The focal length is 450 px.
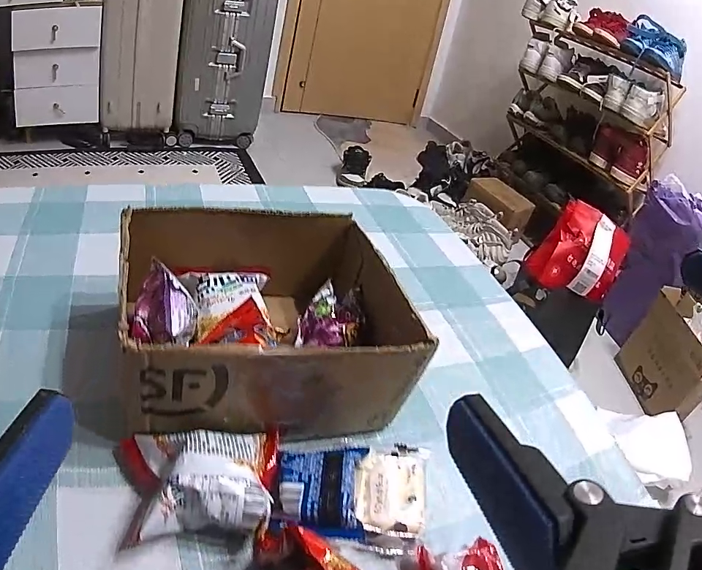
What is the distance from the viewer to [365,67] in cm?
278.1

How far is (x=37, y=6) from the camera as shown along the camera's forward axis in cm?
127.3

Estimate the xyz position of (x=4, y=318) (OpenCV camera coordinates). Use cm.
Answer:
(-35.9, 3.9, 37.4)

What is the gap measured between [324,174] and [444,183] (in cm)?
62.3

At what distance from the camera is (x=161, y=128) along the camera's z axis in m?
1.908

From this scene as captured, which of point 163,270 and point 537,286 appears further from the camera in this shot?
point 537,286

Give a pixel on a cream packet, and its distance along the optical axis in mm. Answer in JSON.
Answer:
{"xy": [393, 486], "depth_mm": 360}

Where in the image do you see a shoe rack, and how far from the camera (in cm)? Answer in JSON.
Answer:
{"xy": [594, 98], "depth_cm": 165.7}

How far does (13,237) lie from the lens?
1.545 ft

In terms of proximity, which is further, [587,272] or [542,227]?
[542,227]

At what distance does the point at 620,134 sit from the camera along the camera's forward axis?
5.461 feet

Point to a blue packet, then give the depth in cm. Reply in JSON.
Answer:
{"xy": [319, 489], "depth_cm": 31.8}

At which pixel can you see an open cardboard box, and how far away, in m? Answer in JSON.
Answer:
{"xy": [272, 391], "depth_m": 0.319}

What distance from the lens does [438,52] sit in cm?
291.3

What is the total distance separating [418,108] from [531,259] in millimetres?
2159

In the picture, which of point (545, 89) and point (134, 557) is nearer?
point (134, 557)

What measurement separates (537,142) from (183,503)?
2396mm

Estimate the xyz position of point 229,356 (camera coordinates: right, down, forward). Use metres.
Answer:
(-0.078, 0.047, 0.285)

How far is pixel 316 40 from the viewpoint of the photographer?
2527 millimetres

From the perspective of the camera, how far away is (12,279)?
417 millimetres

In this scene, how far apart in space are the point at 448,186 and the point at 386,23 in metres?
1.266
